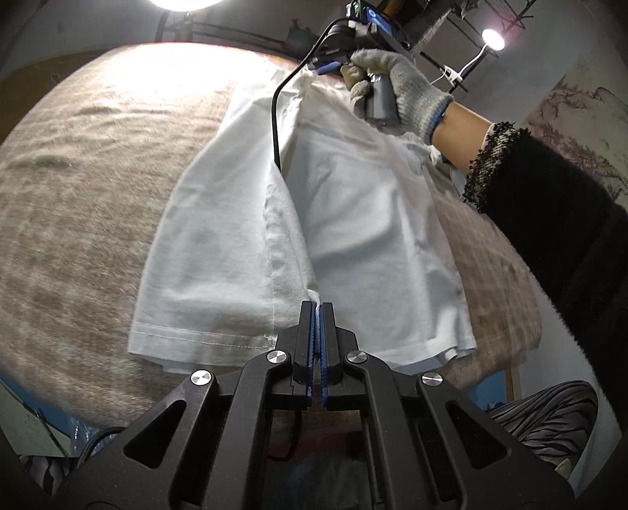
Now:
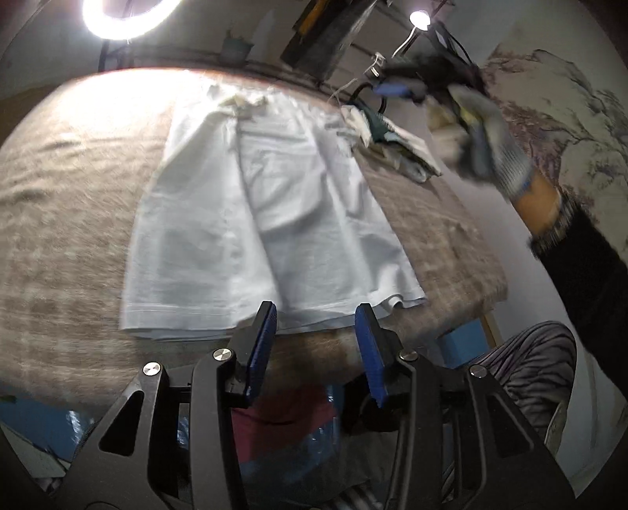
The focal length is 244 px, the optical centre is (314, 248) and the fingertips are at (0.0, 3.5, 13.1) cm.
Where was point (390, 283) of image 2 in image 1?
[448, 330]
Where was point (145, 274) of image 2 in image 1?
[156, 287]
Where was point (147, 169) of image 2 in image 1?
[193, 153]
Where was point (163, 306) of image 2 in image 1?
[174, 330]
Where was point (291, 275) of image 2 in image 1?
[349, 311]
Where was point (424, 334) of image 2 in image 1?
[466, 386]
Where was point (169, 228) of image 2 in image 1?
[197, 231]
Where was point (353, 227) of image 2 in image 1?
[420, 259]
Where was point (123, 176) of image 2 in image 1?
[164, 157]
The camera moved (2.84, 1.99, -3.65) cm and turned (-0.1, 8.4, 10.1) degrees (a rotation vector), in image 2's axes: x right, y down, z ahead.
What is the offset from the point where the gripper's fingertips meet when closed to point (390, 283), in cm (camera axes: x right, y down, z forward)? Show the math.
In image 1: (448, 330)
Lens distortion: too large to triangulate
Estimated depth ≈ 25.3 cm
Right of the camera ≈ 8.2 cm
Down from the camera ≈ 3.7 cm
Offset = (right, down, depth) − fingertips = (8.2, 3.7, 25.3) − (0.0, 3.5, 13.1) = (8.2, 0.2, 12.2) cm
Is that point where the fingertips would close? no
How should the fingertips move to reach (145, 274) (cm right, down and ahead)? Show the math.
In image 1: (156, 287)
Lens distortion: significant, but it mostly cancels in the depth
Without the rotation = (156, 287) rotated by (0.1, -8.4, -10.1) degrees = (111, 325)
Shift in y = 325 − 274 = 51 px
Pixels from centre = 325 − 248 = 77 px
Depth = (focal length × move down − pixels from centre × move ahead) / shift = (244 × 1.99 − 77 × (-3.65)) / 51 = (485.56 − (-281.05)) / 51 = 766.61 / 51 = 15.0 cm
Right of the camera ≈ -12.7 cm
Down from the camera ≈ 1.9 cm
Offset = (right, down, depth) − fingertips = (-12.7, 1.9, 15.0) − (0.0, 3.5, 13.1) = (-12.7, -1.6, 1.9) cm
Is that point where the fingertips would close? no
